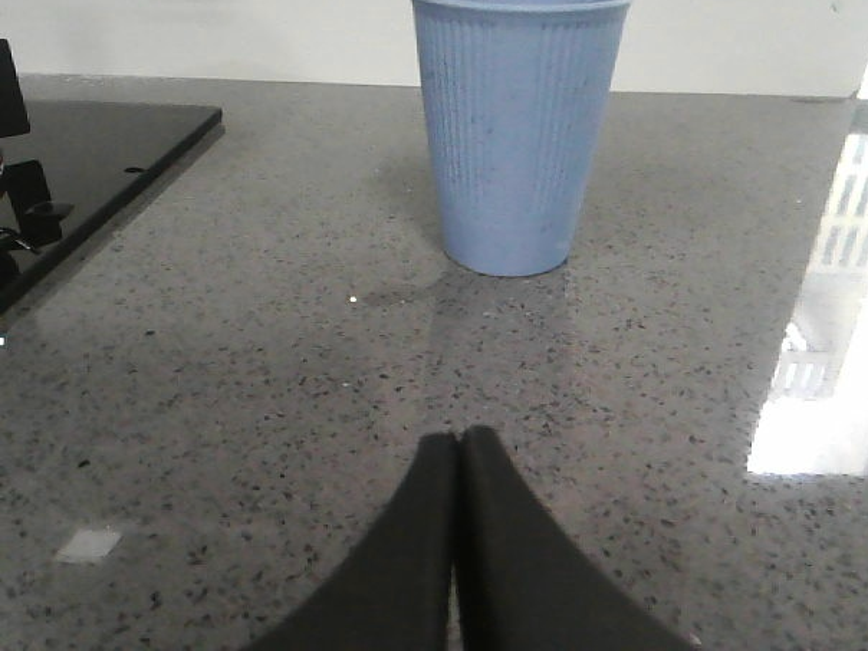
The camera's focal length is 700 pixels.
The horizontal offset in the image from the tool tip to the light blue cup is 1.8 cm right.
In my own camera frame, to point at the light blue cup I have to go up.
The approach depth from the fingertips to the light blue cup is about 14.4 cm.
